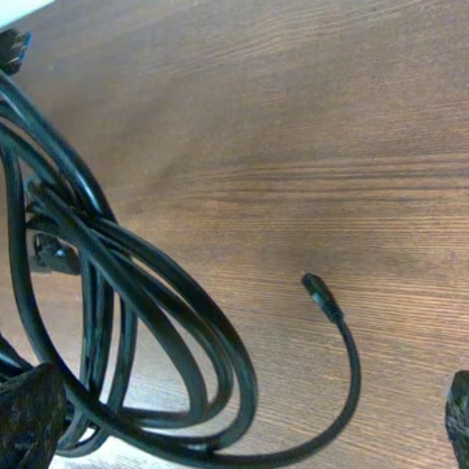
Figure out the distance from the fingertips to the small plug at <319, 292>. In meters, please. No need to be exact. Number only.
0.22
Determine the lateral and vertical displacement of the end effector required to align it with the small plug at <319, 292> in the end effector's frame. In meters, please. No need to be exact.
right by 0.04 / down by 0.10
